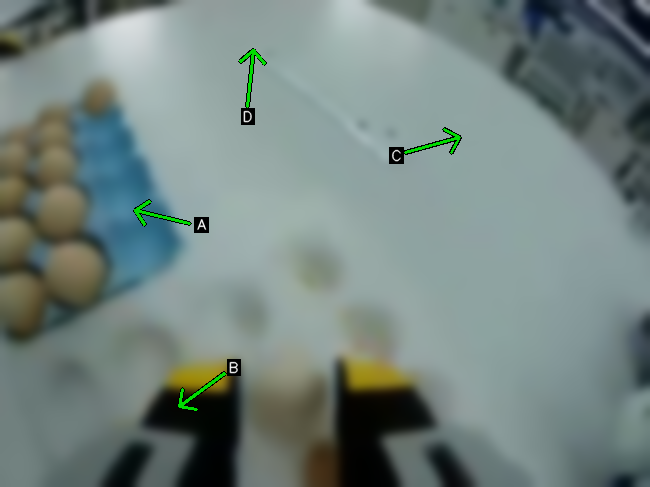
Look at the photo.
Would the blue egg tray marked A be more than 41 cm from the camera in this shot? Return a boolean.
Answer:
false
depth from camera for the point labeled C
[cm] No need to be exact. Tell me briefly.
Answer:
34 cm, roughly.
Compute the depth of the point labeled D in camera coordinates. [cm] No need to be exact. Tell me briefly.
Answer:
Somewhere near 38 cm.
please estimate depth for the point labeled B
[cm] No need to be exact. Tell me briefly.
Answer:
7 cm or so.
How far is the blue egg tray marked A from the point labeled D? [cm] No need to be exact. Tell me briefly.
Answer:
About 34 cm, straight-line.
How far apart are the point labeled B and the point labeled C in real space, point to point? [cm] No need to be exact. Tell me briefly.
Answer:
That's roughly 39 cm.
